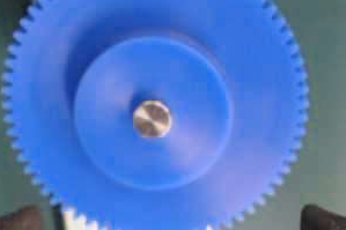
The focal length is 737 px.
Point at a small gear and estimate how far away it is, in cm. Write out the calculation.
Location: (155, 105)
Endpoints: (4, 80), (308, 107)
Apparent size = √((308 − 4)² + (107 − 80)²) = 305 px
Actual size ≈ 10.1 cm
Distance from the camera = focal length × actual size ÷ apparent size = 737 × 10.1 ÷ 305 = 24.4 cm
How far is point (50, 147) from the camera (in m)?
0.251
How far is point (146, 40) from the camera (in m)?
0.227
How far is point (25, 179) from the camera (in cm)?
33.0
